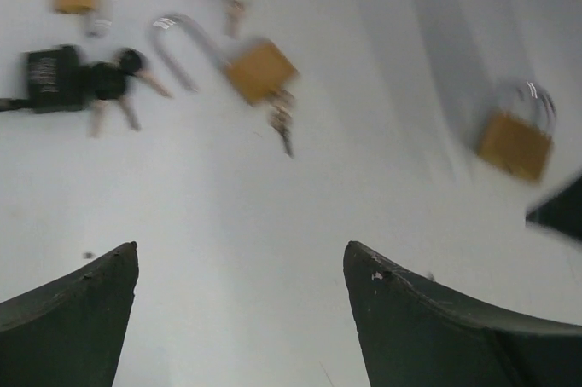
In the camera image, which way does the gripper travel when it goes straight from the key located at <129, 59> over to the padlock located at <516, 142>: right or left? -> Right
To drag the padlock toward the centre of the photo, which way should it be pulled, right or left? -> Left
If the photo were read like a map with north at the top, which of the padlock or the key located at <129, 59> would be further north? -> The key
